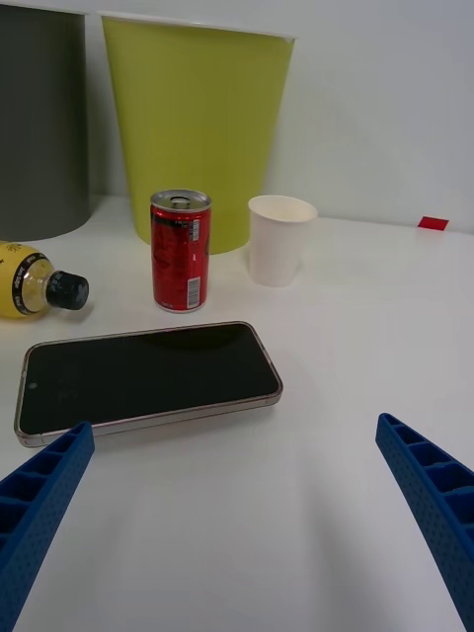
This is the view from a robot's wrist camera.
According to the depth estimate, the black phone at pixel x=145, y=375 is 25.3 centimeters from the camera.
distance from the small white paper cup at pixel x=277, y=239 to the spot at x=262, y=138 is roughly 12.3 centimeters
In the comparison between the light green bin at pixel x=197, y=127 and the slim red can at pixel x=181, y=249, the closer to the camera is the slim red can.
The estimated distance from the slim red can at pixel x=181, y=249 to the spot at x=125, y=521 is 20.7 centimeters.
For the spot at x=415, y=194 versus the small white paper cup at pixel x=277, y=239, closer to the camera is the small white paper cup at pixel x=277, y=239.
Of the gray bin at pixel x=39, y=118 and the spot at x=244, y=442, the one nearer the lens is the spot at x=244, y=442.
